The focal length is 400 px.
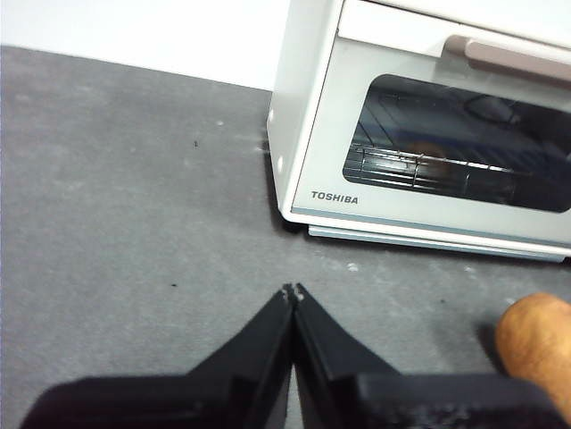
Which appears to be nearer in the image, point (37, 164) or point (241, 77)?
point (37, 164)

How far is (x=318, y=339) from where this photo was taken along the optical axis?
0.301 ft

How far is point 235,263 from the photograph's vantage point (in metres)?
0.321

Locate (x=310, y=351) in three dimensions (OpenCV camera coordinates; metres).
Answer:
(0.004, 0.030, 0.088)

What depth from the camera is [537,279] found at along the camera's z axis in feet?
1.310

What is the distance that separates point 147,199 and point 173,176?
5.0 centimetres

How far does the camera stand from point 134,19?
623 mm

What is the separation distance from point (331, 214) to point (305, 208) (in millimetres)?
23

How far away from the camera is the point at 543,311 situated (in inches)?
10.69

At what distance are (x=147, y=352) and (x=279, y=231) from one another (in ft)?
0.538

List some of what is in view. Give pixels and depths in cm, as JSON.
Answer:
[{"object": "potato", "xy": [540, 343], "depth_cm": 25.9}]

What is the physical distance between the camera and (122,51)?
2.130 feet

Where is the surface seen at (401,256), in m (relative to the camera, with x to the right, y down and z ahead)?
(0.102, 0.039, 0.379)

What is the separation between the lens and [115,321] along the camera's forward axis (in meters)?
0.252

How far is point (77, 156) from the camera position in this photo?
0.399 m

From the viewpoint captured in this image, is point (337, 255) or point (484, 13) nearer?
point (484, 13)

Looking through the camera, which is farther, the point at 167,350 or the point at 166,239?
the point at 166,239

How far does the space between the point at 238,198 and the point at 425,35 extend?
0.719 feet
